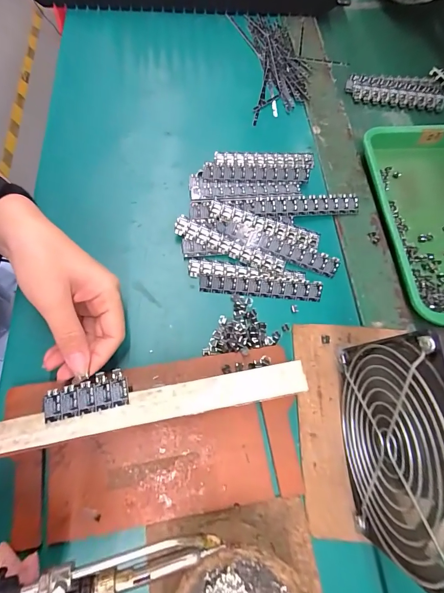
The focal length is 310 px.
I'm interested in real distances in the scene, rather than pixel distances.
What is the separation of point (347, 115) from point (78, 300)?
1.220ft

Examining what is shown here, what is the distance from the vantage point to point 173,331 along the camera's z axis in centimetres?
27.7

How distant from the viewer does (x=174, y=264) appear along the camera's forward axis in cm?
29.3

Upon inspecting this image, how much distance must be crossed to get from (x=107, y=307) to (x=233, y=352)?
10.8cm

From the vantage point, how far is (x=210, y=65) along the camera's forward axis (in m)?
0.369

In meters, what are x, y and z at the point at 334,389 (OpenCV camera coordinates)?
(0.088, 0.070, 0.280)

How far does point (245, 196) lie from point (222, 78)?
19.2 centimetres

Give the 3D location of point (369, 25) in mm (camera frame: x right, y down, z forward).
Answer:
(234, -430, 455)

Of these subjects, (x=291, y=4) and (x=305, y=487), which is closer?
(x=305, y=487)

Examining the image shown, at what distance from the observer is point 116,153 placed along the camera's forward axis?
31.8cm

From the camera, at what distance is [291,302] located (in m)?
0.297

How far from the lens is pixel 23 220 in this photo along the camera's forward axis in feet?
0.697

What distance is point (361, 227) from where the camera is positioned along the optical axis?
1.062ft

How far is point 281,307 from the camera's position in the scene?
29.4 cm

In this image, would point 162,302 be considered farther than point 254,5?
No

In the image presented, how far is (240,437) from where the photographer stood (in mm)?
258

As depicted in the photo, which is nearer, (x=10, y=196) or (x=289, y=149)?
(x=10, y=196)

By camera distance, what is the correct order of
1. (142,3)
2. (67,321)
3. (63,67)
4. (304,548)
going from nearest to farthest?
(67,321)
(304,548)
(63,67)
(142,3)

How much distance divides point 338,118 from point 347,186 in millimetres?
99

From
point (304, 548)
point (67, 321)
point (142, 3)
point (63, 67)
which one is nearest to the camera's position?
point (67, 321)

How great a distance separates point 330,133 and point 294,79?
89 millimetres

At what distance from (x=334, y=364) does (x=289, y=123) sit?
0.874 ft

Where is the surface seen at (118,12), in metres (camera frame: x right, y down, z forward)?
(-0.145, -0.399, 0.370)
